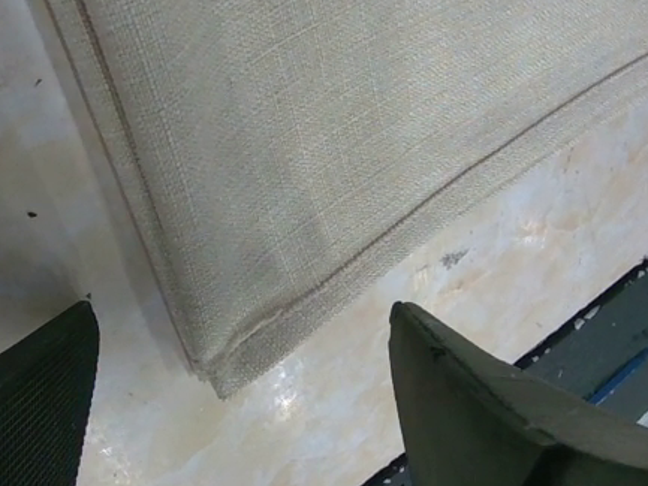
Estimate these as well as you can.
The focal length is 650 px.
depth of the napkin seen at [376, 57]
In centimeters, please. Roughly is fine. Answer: 17 centimeters.
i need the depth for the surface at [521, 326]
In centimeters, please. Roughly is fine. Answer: 28 centimeters.
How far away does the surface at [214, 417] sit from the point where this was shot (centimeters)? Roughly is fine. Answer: 19 centimeters.
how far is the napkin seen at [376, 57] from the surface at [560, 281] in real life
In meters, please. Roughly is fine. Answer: 0.16 meters.
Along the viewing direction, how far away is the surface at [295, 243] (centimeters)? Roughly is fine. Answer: 17 centimeters.
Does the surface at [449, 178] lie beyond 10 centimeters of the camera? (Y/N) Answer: Y.
